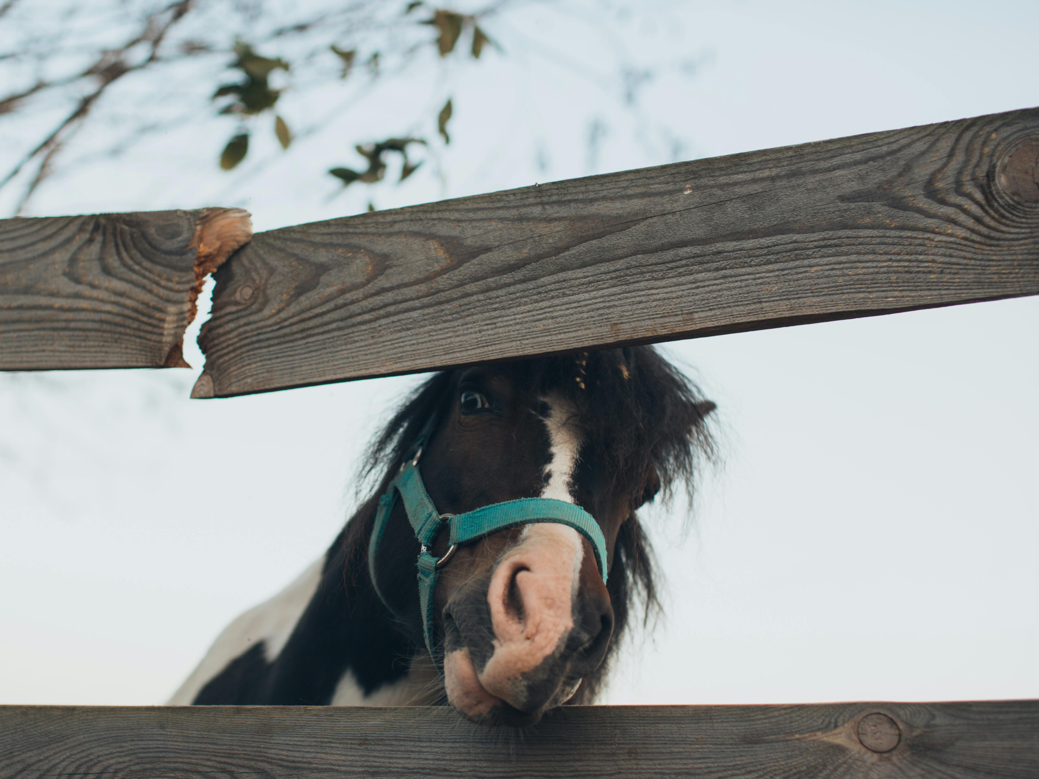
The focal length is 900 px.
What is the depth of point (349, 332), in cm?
85.1
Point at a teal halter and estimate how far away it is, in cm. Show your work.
Location: (463, 530)
Edge pixels: (369, 538), (594, 520)
Size in the image = √((594 - 369)² + (538 - 520)²) = 226 px
Physical size ≈ 24.0 cm
Distance = focal length × physical size / size in the image = 900 × 24.0 / 226 = 95.6 cm
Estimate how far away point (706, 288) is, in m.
0.76
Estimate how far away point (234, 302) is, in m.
0.91
